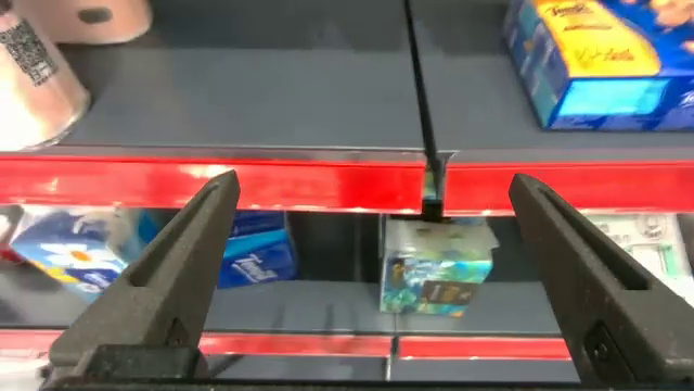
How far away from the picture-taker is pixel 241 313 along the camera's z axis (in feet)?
2.00

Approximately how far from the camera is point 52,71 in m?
0.25

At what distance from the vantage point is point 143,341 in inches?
2.57

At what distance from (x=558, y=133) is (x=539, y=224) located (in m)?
0.19

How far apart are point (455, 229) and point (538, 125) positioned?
213 mm

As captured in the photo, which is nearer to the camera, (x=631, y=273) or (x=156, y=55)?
(x=631, y=273)

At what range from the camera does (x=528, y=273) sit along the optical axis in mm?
639

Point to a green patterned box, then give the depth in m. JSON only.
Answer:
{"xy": [440, 266], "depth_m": 0.450}

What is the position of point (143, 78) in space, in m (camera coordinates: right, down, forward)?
(-0.183, -0.104, 0.315)

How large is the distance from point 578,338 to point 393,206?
0.18 metres

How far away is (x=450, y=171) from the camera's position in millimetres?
251

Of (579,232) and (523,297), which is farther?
(523,297)

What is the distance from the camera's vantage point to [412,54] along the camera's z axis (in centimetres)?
34.0

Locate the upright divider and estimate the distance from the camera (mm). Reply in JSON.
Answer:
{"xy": [418, 75], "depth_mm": 323}

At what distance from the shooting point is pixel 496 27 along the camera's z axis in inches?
14.08

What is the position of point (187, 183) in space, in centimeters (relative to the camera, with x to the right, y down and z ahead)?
(-11.8, -0.9, 25.9)

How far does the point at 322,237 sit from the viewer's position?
2.281 feet

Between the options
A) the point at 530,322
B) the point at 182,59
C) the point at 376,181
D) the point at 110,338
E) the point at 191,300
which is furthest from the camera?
the point at 530,322

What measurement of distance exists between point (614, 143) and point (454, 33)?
179 mm
